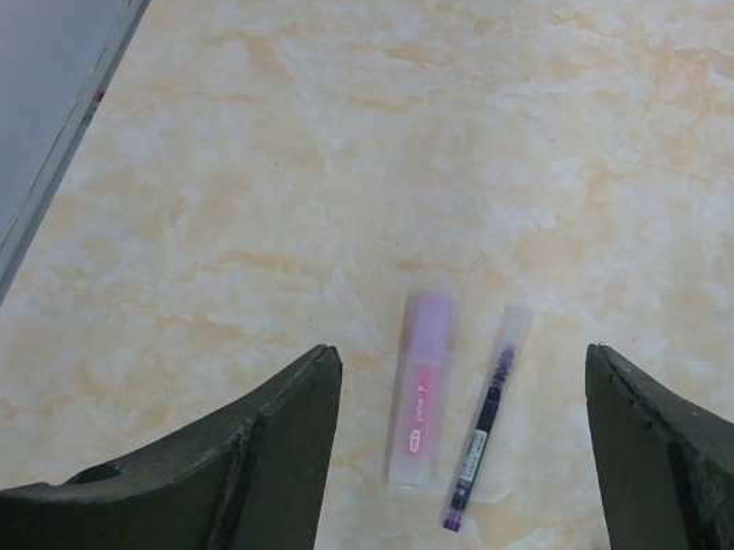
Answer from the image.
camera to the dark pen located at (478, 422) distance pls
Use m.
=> 0.354 meters
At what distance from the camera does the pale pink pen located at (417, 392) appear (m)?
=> 0.354 meters
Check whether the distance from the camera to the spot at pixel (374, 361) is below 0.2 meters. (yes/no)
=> No
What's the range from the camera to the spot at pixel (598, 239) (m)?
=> 0.401 meters
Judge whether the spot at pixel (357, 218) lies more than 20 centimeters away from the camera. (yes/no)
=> Yes
